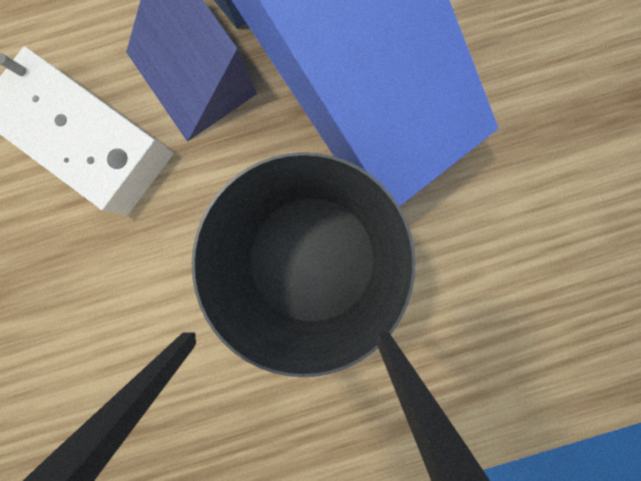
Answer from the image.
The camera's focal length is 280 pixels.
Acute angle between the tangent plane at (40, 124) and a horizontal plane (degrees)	0
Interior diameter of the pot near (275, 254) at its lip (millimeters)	104
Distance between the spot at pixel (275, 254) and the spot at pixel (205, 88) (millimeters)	132
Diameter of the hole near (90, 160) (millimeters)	6
